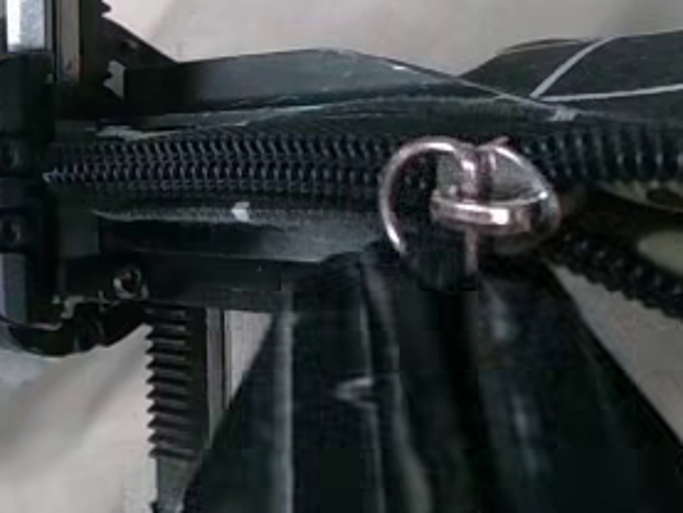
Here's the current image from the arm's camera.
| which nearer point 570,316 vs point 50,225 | Point 570,316 |
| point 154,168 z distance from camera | 11.2 cm |
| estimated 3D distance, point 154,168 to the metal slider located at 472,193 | 4.4 cm |
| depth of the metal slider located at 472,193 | 8.3 cm |
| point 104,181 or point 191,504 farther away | Point 104,181 |
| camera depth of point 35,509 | 23.1 cm |
